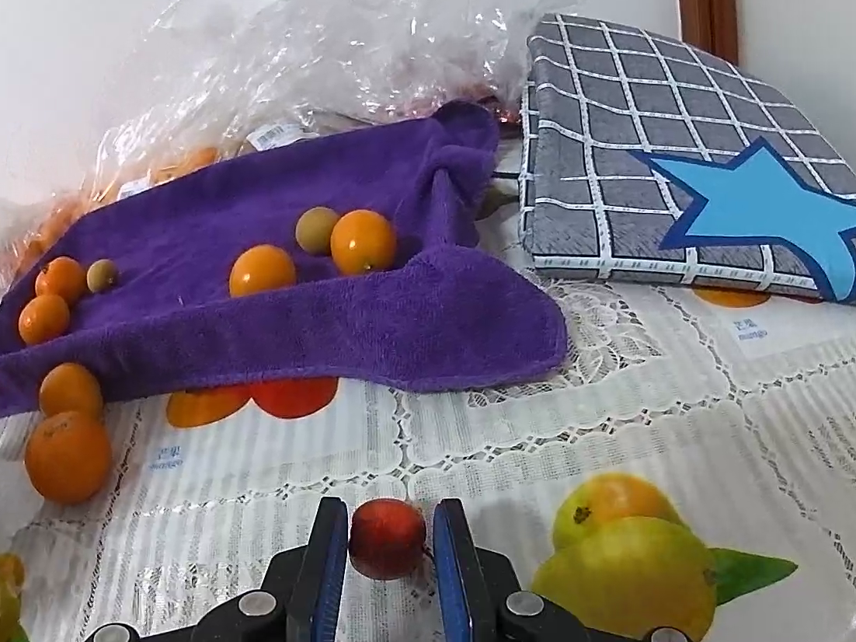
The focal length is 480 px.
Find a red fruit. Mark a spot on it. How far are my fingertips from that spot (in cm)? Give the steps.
Where the fingertips would meet: pixel (392, 522), depth ≈ 12.9 cm
Red fruit: pixel (387, 538), depth ≈ 11.3 cm
Ahead = object depth - fingertip depth = 11.3 - 12.9 = -1.6 cm
Right of the fingertips ≈ -0.1 cm
Down from the fingertips ≈ -0.1 cm
Straight-line distance = √(ahead² + right² + down²) = √((-1.6)² + (-0.1)² + (-0.1)²) = 1.6 cm
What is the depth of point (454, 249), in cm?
16.1
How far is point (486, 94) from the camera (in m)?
0.303
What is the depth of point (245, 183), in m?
0.330
